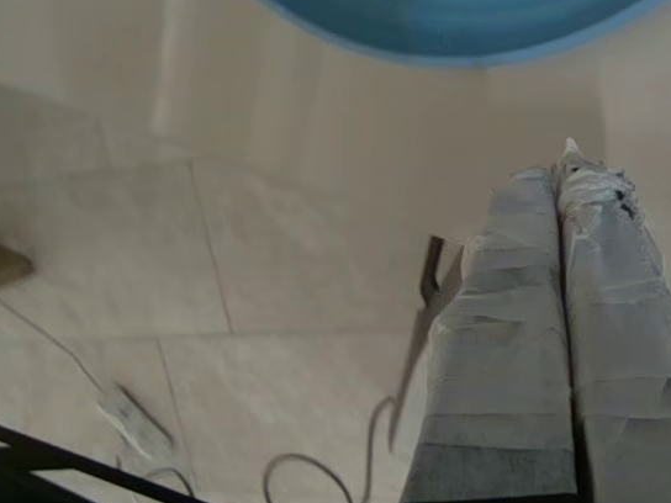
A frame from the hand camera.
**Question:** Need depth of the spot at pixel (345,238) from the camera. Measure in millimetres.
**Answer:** 1446 millimetres.

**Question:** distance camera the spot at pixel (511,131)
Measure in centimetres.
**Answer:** 20.4 centimetres.

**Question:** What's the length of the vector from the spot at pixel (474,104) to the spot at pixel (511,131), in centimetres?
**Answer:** 1.2 centimetres.

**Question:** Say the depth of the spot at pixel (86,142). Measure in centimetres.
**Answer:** 170.1 centimetres.

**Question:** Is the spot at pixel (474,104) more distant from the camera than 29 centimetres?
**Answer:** No.

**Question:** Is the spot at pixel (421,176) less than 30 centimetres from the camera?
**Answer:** Yes.

